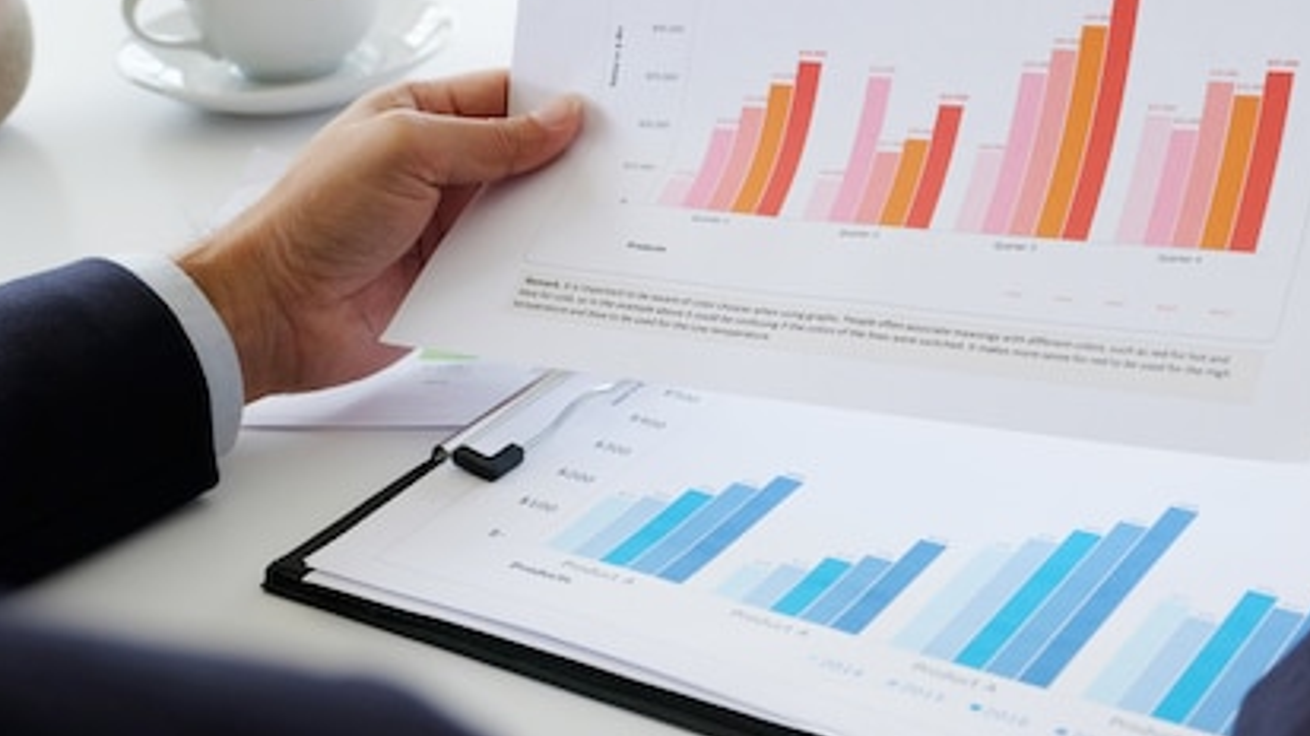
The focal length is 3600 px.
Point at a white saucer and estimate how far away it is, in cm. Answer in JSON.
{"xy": [258, 99], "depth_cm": 148.0}
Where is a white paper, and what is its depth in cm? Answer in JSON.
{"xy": [953, 109], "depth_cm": 124.2}
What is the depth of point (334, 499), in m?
1.20
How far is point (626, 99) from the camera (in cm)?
129.0
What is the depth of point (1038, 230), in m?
1.21
